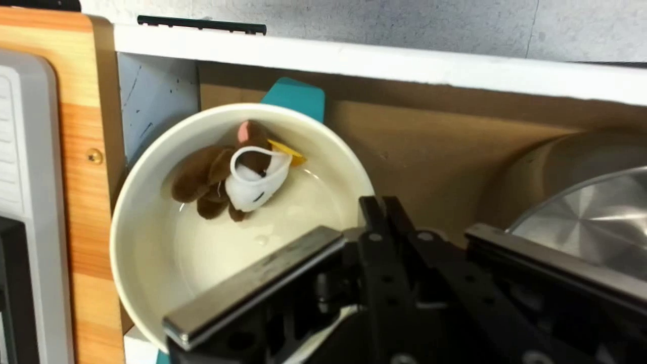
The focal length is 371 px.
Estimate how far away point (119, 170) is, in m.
0.18
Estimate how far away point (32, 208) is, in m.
0.17
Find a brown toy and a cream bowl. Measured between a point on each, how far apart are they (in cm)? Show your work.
Brown toy: at (258, 184), depth ≈ 19.4 cm
Cream bowl: at (223, 258), depth ≈ 22.4 cm
Difference across the image ≈ 5.2 cm
Depth difference = 22.4 − 19.4 = 3.0 cm
Straight-line distance = √(difference across the image² + depth difference²) = √(5.2² + 3.0²) = 6.0 cm
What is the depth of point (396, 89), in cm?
22.0
